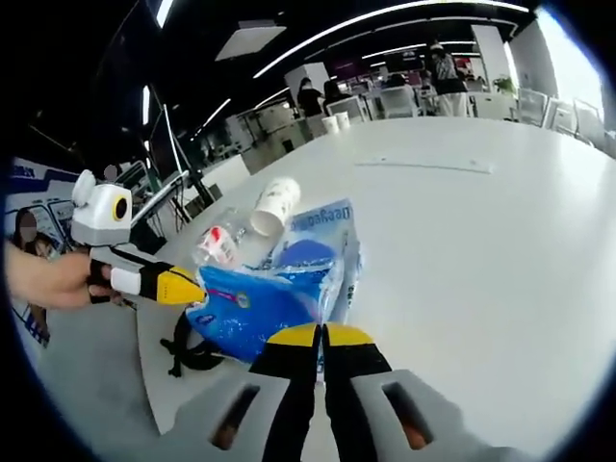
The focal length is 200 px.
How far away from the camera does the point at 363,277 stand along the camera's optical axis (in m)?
0.192

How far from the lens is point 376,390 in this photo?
0.047 meters

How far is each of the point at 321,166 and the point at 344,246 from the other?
353 mm

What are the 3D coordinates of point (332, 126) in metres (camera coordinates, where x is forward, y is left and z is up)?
(0.871, -0.071, 0.517)

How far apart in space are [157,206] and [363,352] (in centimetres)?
64.0

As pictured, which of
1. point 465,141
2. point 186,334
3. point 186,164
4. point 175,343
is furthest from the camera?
point 186,164

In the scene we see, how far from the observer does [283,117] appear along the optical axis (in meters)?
4.959

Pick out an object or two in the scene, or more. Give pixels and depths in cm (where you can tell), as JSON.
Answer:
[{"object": "bag", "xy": [274, 294], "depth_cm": 15.4}, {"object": "black strap", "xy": [188, 351], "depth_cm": 16.5}, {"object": "clear water bottle", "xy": [217, 245]}, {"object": "white paper cup", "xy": [274, 204], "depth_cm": 28.8}]

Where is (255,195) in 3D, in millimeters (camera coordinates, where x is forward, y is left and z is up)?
(511, 164, 102)

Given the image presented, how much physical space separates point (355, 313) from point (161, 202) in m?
0.606

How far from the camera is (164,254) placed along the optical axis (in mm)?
460

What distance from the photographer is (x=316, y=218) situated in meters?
0.269

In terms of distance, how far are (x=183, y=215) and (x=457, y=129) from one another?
1.787m

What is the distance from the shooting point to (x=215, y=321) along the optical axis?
150 mm

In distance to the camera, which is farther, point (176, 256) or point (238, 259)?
point (176, 256)

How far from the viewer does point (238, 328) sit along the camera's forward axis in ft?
0.482

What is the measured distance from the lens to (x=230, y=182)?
189.4 centimetres

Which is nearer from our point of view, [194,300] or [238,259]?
[194,300]
